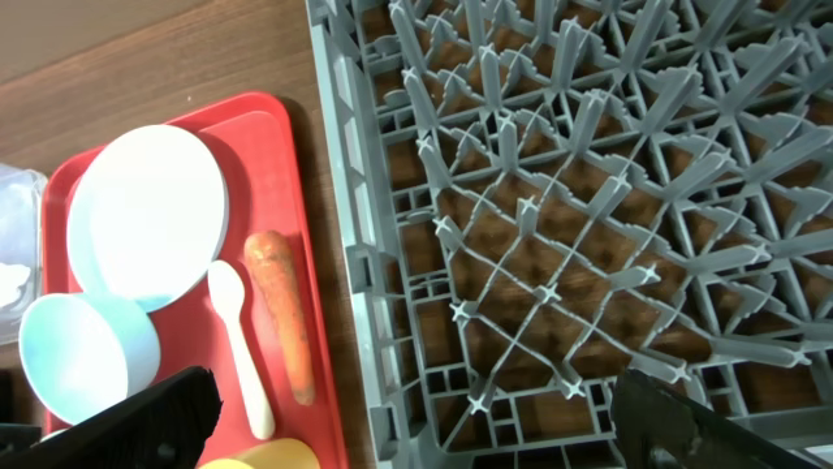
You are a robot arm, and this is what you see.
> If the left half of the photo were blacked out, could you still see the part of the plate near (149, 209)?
no
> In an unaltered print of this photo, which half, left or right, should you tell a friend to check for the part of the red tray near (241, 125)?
left
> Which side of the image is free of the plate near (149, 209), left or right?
right
